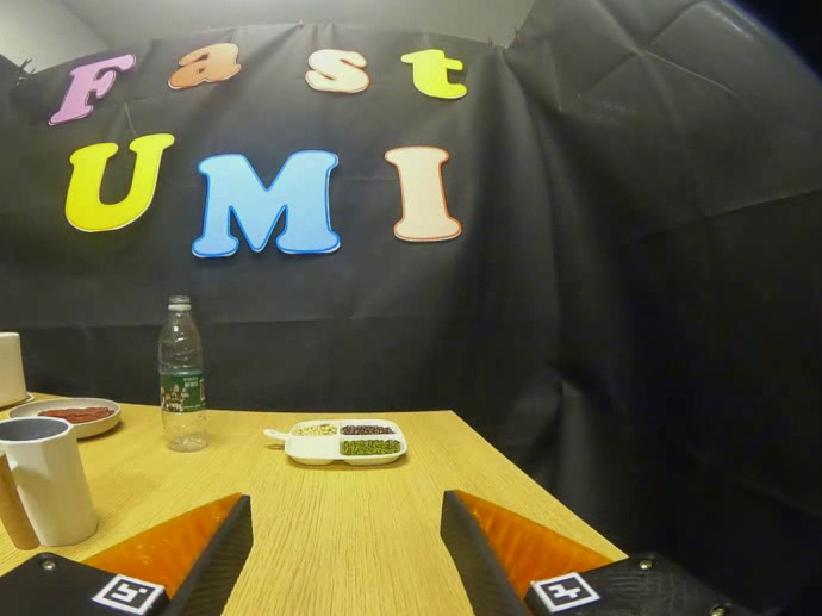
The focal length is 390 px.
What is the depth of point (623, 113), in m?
0.520
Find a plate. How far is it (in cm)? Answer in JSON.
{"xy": [86, 429], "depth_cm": 47.1}
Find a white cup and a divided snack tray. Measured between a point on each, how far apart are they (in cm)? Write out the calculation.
White cup: pixel (54, 510), depth ≈ 19.4 cm
Divided snack tray: pixel (309, 447), depth ≈ 47.4 cm
Difference across the image ≈ 16.1 cm
Depth difference = 47.4 − 19.4 = 28.0 cm
Straight-line distance = √(difference across the image² + depth difference²) = √(16.1² + 28.0²) = 32.3 cm
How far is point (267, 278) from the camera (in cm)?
85.8
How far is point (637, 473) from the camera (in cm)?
58.3
